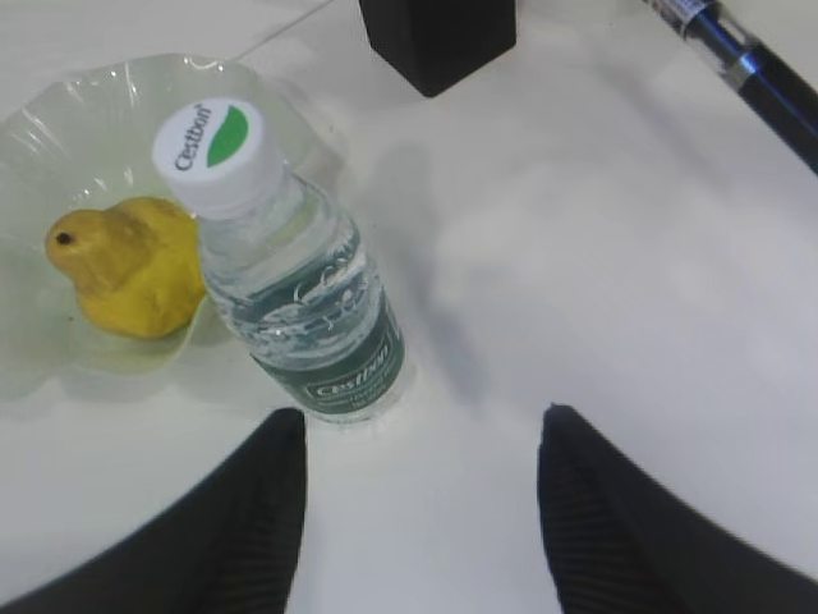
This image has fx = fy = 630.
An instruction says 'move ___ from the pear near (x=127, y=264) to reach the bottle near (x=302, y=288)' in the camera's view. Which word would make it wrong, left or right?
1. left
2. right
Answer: 1
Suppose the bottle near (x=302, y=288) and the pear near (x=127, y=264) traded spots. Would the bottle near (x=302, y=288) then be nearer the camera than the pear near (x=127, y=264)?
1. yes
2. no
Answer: 2
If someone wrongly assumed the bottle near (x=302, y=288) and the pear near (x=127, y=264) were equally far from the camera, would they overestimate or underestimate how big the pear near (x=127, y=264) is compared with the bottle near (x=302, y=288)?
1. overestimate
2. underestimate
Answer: 2
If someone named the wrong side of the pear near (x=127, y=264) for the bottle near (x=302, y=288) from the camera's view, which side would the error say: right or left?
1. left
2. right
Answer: 1
